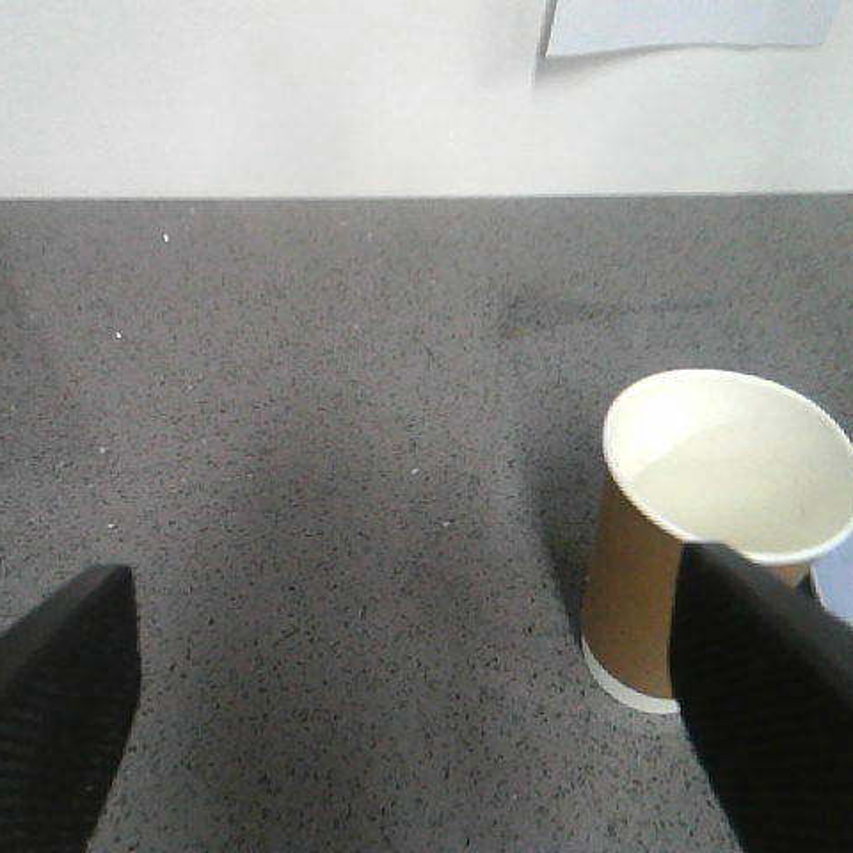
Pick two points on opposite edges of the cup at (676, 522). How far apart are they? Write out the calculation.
Actual size ≈ 12.7 cm
Edge pixels: (581, 620), (801, 395)
Size in pixels = √((801 - 581)² + (620 - 395)²) = 315 px
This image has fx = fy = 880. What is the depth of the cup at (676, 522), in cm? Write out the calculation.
Depth = focal length · actual size / size in pixels = 880 · 12.7 / 315 = 35.5 cm
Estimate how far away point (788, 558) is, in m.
0.274
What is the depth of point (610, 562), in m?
0.327
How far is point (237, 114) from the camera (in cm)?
60.8
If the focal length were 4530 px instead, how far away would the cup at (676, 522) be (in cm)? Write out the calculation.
Depth = focal length · actual size / size in pixels = 4530 · 12.7 / 315 = 182.6 cm
